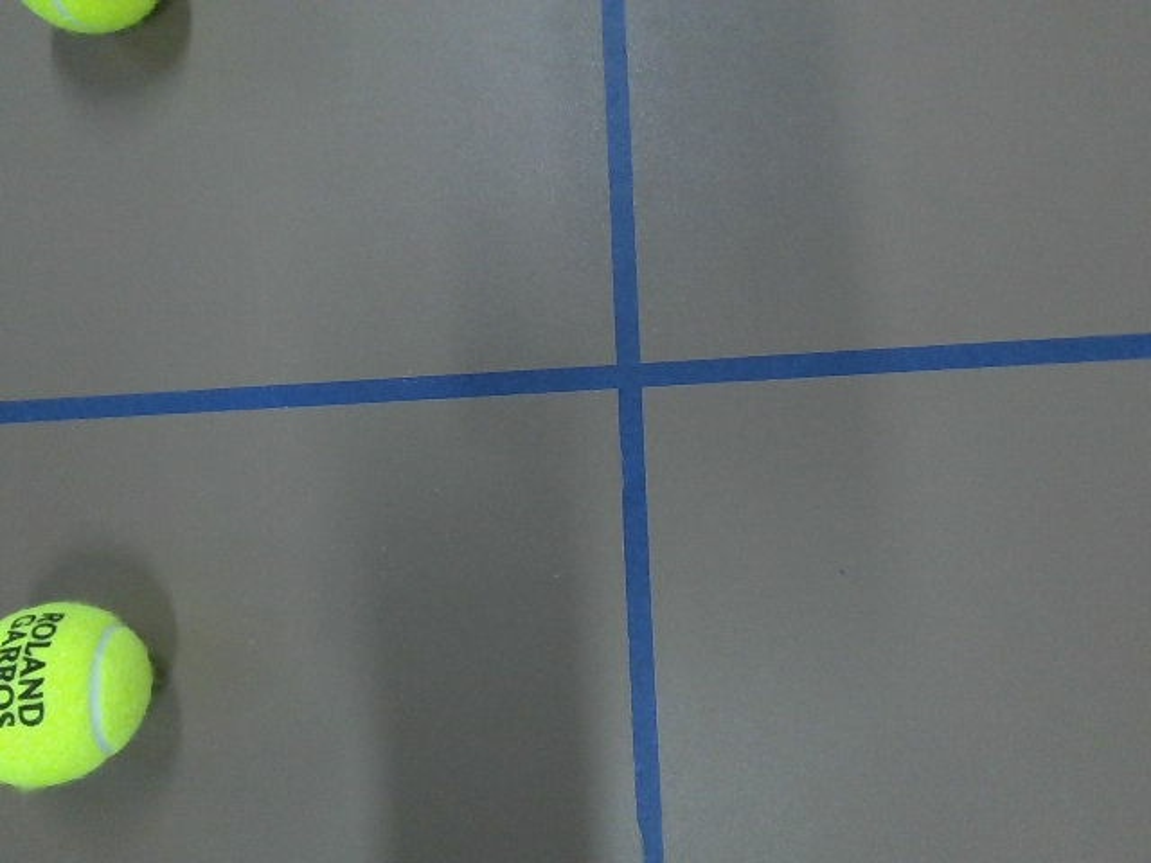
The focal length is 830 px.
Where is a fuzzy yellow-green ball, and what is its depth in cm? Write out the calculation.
Location: (74, 666)
Edge pixels: (76, 603), (76, 777)
Apparent span = 777 - 603 = 174 px
Real span ≈ 6.5 cm
Depth = focal length * real span / apparent span = 830 * 6.5 / 174 = 31.0 cm
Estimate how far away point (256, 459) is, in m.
0.36
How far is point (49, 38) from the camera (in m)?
0.38
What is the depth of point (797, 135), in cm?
34.8
